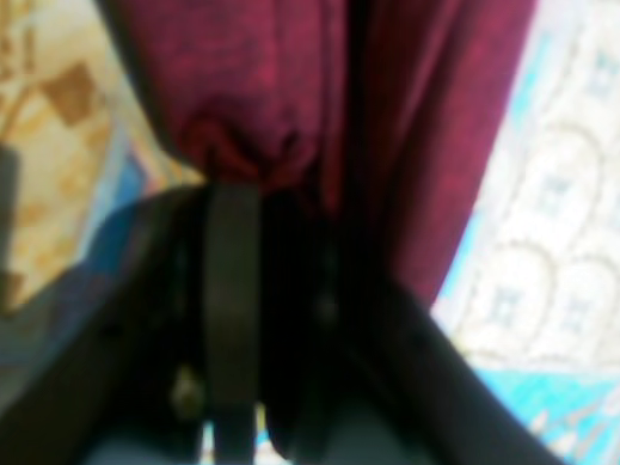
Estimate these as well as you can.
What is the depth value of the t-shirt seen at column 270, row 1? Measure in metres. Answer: Roughly 0.093 metres.
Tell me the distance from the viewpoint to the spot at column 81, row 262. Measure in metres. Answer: Roughly 0.104 metres.
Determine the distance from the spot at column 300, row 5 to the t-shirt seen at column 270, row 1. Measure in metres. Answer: Roughly 0.005 metres.
